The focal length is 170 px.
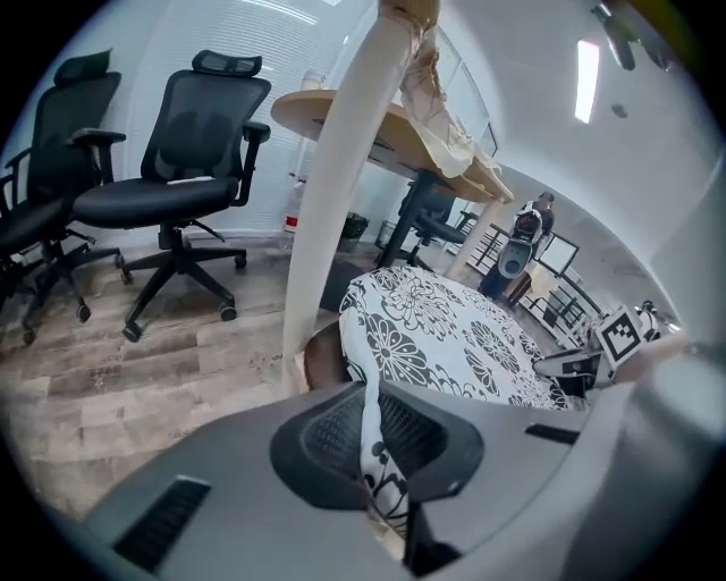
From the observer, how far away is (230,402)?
388mm

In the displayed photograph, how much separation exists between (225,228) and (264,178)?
1.434 ft

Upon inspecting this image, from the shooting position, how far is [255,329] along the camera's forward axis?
2.006 feet

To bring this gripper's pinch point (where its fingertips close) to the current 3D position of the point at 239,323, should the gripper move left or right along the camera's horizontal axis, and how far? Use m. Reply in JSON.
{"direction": "left", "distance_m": 0.507}

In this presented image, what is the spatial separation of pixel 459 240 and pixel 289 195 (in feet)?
4.297

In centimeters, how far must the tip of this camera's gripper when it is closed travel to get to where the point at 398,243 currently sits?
85.3

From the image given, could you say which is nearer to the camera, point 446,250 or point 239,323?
point 239,323

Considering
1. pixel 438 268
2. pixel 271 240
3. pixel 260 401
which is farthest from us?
pixel 438 268

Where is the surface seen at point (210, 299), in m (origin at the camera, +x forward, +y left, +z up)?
(0.608, 0.678, -0.033)

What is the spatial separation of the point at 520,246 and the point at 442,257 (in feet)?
4.603

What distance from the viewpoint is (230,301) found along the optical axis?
0.568 meters

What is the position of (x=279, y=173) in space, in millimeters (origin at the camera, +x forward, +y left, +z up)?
(947, 565, 798)

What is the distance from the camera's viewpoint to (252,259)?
0.919m

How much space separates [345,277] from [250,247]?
67.2cm

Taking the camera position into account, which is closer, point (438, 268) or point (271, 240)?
point (271, 240)

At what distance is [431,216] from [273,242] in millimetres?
1390

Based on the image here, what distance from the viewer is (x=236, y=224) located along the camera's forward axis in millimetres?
987

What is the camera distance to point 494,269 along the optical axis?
176.1 centimetres

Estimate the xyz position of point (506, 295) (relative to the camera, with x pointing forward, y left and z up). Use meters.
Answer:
(2.362, -2.373, -0.068)

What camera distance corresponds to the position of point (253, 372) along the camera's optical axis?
0.488m

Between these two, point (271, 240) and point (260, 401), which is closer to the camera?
point (260, 401)

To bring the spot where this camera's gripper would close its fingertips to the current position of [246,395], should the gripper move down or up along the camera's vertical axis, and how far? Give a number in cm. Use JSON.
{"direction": "down", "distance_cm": 27.3}

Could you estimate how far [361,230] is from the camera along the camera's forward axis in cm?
142.9

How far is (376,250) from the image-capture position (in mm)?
1777

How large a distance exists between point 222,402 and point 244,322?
0.318 metres

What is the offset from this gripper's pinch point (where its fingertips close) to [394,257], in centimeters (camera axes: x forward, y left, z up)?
(82.3, -16.2, 24.6)

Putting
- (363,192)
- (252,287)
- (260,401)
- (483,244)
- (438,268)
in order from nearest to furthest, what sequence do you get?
(260,401) → (252,287) → (363,192) → (438,268) → (483,244)
